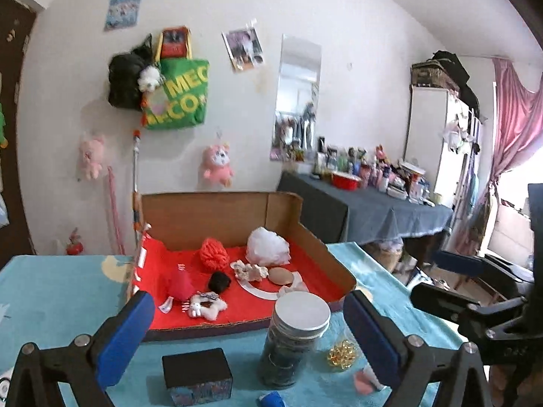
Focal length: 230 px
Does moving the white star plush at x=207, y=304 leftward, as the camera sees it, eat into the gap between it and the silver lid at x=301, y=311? no
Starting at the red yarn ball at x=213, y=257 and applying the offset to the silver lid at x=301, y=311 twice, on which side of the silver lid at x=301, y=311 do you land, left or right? right
